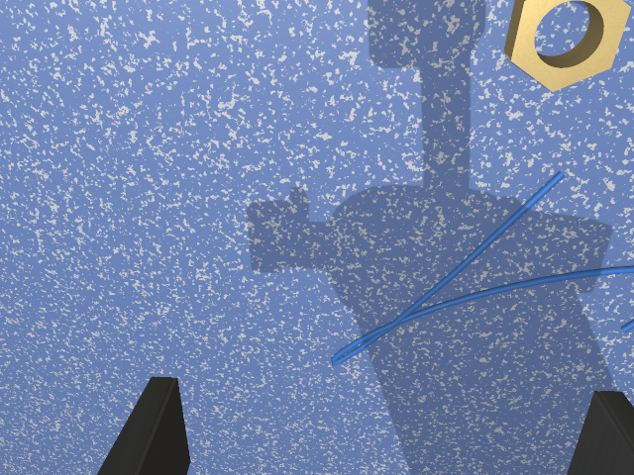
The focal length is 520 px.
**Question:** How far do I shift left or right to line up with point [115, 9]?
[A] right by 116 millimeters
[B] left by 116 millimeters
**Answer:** [B]

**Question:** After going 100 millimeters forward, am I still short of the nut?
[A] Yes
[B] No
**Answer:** [A]

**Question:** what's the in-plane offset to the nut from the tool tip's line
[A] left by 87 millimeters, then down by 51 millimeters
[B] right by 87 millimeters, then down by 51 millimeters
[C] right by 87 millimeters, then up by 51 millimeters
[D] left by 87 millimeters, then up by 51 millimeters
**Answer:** [C]

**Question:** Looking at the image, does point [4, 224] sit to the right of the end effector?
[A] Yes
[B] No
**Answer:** [B]

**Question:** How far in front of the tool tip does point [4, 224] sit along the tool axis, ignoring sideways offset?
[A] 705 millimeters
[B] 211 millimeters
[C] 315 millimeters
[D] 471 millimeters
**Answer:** [B]

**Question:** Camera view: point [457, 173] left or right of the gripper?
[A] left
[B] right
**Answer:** [B]

